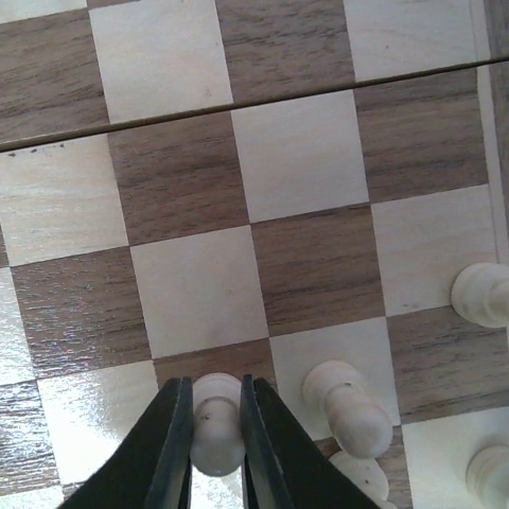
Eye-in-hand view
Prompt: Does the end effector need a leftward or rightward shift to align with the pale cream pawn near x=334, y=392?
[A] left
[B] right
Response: B

